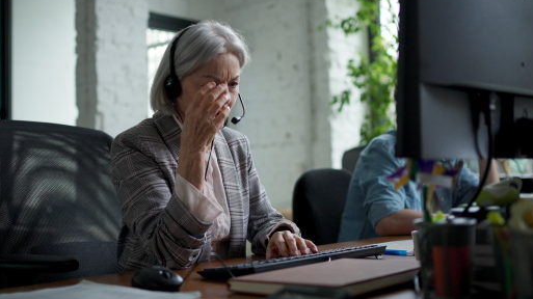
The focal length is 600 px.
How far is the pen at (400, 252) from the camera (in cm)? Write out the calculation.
Edges: (384, 251), (414, 253)
Actual span across the line of sight ≈ 5.8 cm
Apparent span = √((414 − 384)² + (253 − 251)²) = 30 px
Depth = focal length × actual span / apparent span = 600 × 5.8 / 30 = 116.0 cm
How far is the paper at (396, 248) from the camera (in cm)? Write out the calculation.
Edges: (379, 243), (413, 243)
Actual span across the line of sight ≈ 7.0 cm
Apparent span = 413 − 379 = 34 px
Depth = focal length × actual span / apparent span = 600 × 7.0 / 34 = 123.5 cm
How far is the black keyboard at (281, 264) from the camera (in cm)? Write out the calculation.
Edges: (201, 277), (386, 248)
Actual span across the line of sight ≈ 29.6 cm
Apparent span = √((386 − 201)² + (277 − 248)²) = 187 px
Depth = focal length × actual span / apparent span = 600 × 29.6 / 187 = 95.0 cm
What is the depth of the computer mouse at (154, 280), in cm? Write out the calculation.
Edges: (132, 276), (183, 280)
Actual span across the line of sight ≈ 7.2 cm
Apparent span = √((183 − 132)² + (280 − 276)²) = 51 px
Depth = focal length × actual span / apparent span = 600 × 7.2 / 51 = 84.7 cm
